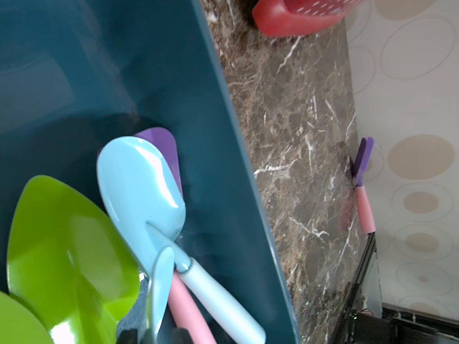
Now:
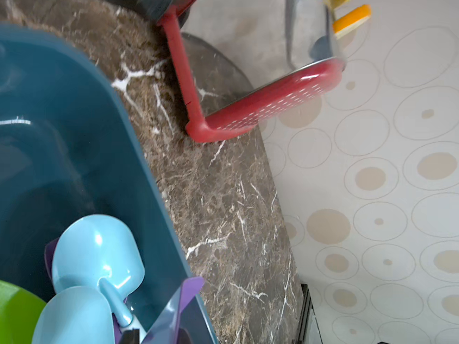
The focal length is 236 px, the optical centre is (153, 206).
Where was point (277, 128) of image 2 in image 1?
[371, 23]
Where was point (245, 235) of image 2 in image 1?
[311, 164]
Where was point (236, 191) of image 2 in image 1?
[307, 109]
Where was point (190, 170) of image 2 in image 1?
[254, 76]
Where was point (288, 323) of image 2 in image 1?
[347, 265]
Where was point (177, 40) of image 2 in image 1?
out of view
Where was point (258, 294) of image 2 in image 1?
[319, 232]
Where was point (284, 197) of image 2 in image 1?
[363, 121]
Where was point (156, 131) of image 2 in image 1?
[212, 18]
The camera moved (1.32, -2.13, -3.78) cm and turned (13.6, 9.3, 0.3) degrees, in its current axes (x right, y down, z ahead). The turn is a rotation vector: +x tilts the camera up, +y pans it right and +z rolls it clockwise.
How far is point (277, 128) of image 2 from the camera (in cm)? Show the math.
In image 1: (371, 23)
Lens distortion: small, but non-square pixels can throw off triangulation
Depth ≈ 69.5 cm
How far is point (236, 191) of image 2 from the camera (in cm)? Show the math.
In image 1: (307, 109)
Lens distortion: small, but non-square pixels can throw off triangulation
Depth ≈ 47.8 cm
